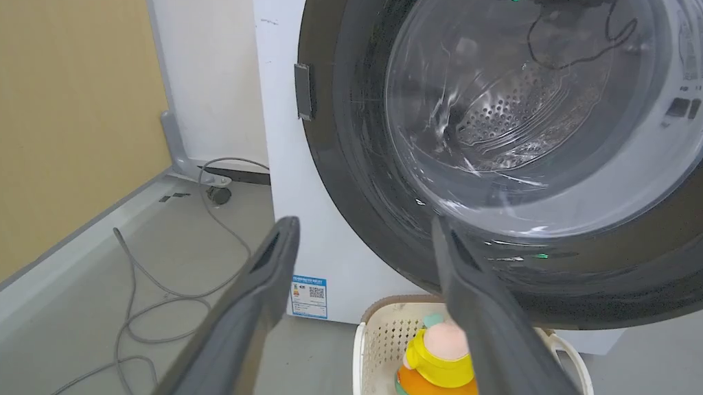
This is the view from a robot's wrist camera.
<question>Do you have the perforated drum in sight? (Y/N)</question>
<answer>Y.</answer>
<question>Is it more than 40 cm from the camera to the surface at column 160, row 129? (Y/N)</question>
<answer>Y.</answer>
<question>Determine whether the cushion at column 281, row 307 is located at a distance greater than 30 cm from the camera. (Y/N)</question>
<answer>I'd need a view that shows the cushion, and this one doesn't.</answer>
